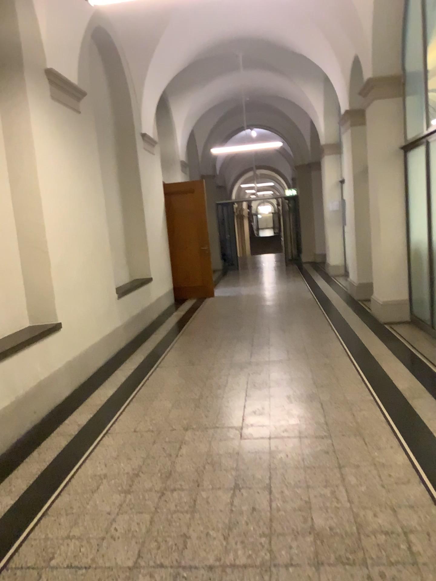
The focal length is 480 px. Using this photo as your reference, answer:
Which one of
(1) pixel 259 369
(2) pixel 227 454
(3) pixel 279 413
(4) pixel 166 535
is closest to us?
(4) pixel 166 535

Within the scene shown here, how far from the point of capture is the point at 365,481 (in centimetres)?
263

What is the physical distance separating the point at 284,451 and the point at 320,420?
21.3 inches

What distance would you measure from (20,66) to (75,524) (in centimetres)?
375

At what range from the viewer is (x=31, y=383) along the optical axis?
3.85 metres

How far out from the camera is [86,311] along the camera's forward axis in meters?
4.96

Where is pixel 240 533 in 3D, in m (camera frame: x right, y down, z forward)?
(0.10, 1.16, 2.29)

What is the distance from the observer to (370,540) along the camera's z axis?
2.16 m

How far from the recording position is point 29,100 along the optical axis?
4285 millimetres

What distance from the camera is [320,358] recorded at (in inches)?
195

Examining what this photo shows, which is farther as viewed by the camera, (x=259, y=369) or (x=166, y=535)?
(x=259, y=369)

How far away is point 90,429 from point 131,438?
1.37 feet

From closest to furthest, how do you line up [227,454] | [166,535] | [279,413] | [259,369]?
[166,535] → [227,454] → [279,413] → [259,369]

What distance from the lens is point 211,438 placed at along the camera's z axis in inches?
131

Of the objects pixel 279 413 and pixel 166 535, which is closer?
pixel 166 535

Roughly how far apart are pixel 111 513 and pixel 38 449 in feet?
3.68

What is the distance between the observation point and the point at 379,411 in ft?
11.6

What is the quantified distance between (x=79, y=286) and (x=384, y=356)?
311 centimetres

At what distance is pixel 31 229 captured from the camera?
433 cm

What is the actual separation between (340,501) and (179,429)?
1.39 meters

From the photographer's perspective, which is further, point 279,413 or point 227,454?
point 279,413

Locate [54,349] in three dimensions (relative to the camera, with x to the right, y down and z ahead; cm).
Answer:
(-147, 54, 432)

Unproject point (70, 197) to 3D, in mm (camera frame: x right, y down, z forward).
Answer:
(-1495, -920, 4863)
